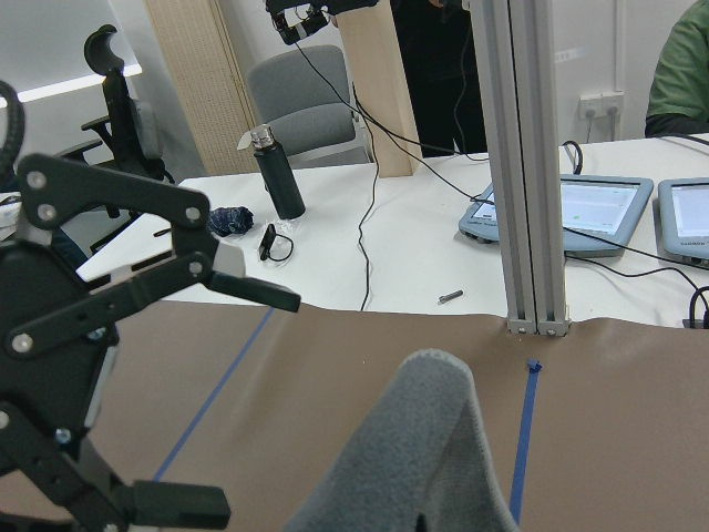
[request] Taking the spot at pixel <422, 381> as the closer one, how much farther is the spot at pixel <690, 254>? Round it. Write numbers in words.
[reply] Sixty-three centimetres.
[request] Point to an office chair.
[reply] <305, 105>
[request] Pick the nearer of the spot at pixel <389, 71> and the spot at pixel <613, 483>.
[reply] The spot at pixel <613, 483>.
